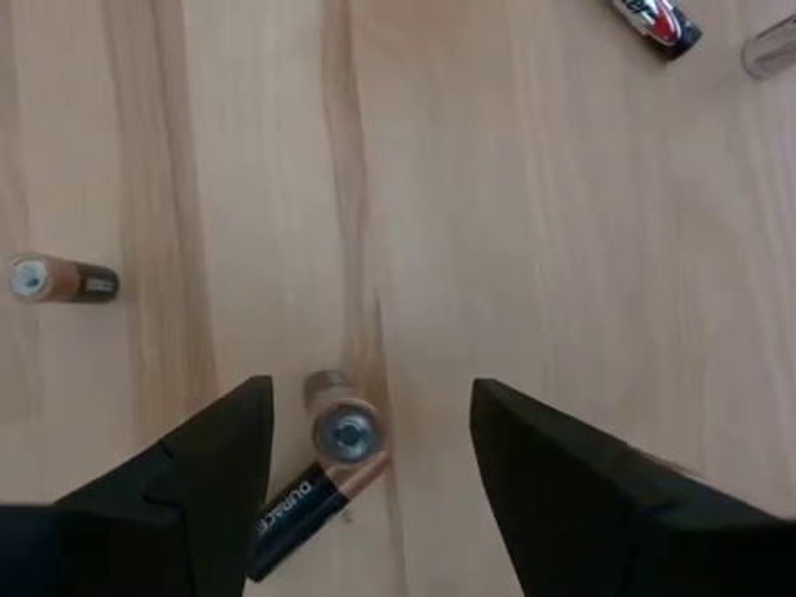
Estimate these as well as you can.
(1) How big is the sideways gap from the hand to the upright battery at (339, 435), and which way?
Solution: 0.8 centimeters left.
(2) How far above or below the gripper's pointing line does the upright battery at (339, 435) sit in the in-hand camera?
Solution: 0.3 centimeters down.
